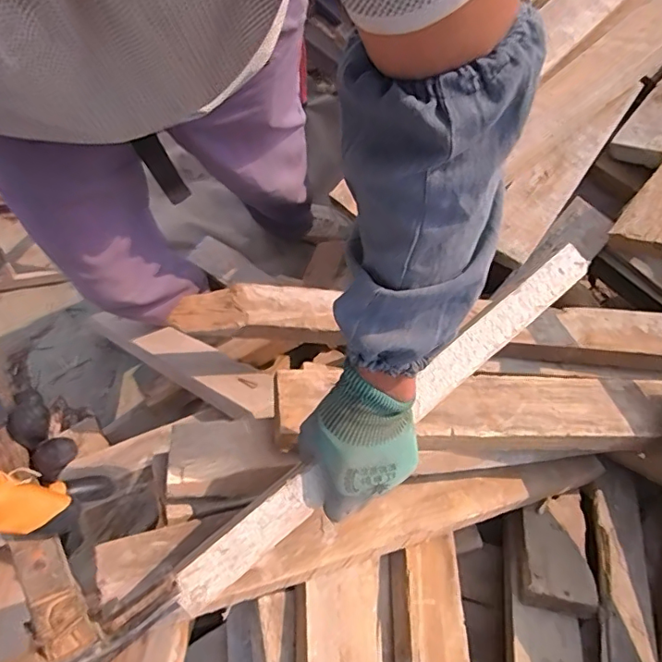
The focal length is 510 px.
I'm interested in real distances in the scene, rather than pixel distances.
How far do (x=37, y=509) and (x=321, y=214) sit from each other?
1.038 m

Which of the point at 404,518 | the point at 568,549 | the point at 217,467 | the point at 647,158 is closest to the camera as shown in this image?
the point at 217,467

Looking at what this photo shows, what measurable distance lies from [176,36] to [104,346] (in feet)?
3.435

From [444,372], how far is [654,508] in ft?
1.520

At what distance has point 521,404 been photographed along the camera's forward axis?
61.9 centimetres

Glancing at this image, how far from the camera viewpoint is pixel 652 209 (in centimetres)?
70.7

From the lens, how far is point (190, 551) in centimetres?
52.6

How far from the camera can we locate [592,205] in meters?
0.799

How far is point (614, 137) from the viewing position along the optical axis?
78.6 centimetres

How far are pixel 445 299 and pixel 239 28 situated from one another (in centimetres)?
21.3

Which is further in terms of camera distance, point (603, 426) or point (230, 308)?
point (230, 308)

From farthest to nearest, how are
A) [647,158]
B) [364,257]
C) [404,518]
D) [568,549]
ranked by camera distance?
1. [647,158]
2. [568,549]
3. [404,518]
4. [364,257]

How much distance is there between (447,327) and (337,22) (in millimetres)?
769

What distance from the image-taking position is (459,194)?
0.304 metres

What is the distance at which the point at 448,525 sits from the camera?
2.026 ft

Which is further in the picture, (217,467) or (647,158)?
(647,158)

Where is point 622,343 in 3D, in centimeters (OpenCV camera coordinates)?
(41.1, 1.8, 72.4)

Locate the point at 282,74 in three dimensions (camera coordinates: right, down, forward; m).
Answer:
(-0.060, -0.319, 0.640)

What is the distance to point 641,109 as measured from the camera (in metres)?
0.790

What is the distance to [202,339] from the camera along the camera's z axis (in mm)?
969

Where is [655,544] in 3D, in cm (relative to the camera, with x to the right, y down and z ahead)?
(44.2, 29.0, 69.9)

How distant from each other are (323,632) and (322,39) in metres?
0.937

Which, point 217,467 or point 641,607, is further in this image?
point 641,607
